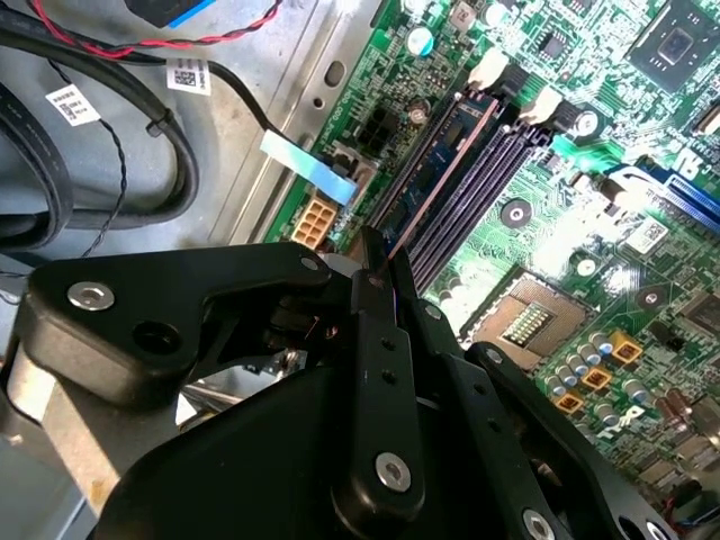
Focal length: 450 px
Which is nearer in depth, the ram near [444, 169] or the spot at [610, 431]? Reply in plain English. Between the ram near [444, 169] and the spot at [610, 431], the one more in the foreground is the ram near [444, 169].
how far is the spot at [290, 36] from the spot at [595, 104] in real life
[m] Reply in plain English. The spot at [595, 104] and the spot at [290, 36] are 0.110 metres apart.
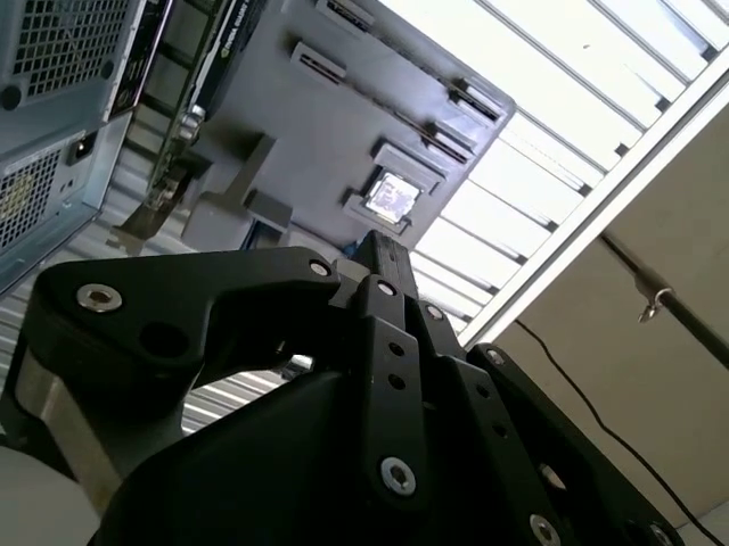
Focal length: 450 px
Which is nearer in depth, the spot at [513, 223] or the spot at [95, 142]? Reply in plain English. Between the spot at [513, 223] and the spot at [95, 142], the one more in the foreground is the spot at [95, 142].
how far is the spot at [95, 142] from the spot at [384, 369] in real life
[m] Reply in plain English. The spot at [384, 369] and the spot at [95, 142] are 0.329 metres apart.
